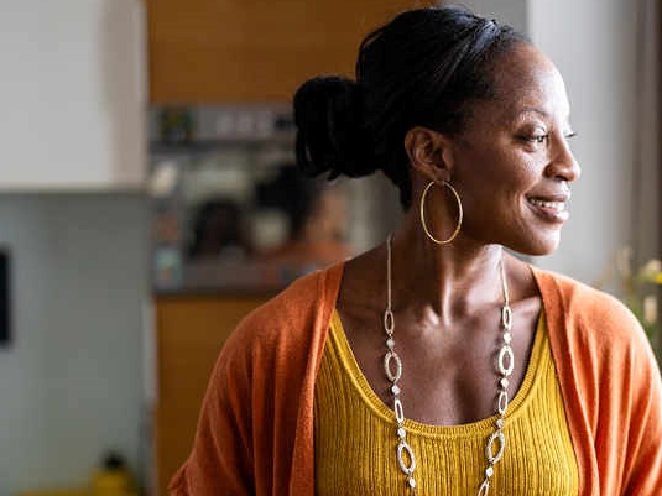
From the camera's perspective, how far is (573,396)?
1221 mm

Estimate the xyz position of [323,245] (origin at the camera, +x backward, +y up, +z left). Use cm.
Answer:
(-284, 0, 1)

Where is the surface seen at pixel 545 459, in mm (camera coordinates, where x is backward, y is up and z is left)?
(-1196, -170, -172)

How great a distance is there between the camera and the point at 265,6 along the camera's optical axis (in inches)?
111

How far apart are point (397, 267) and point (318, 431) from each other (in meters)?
0.16

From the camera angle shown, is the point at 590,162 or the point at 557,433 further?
the point at 590,162

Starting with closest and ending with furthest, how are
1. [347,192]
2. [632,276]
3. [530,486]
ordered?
[530,486] < [632,276] < [347,192]

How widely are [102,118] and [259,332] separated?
170cm

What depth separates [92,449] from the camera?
3.33 metres

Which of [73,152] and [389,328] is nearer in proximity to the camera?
[389,328]

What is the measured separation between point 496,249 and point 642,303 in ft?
2.73

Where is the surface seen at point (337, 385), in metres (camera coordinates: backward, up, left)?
(-1.22, -0.11, -0.01)

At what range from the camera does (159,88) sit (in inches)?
111

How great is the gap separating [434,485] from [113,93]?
1828 mm

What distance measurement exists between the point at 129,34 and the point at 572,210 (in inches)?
40.8

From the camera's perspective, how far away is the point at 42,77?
2877 mm

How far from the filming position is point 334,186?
280cm

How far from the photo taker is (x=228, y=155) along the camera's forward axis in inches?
111

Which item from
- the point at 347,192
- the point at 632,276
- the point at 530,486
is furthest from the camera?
the point at 347,192

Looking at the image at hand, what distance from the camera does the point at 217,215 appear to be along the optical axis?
9.26 ft

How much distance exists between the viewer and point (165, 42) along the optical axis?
2826 mm

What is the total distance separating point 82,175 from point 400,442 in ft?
5.92
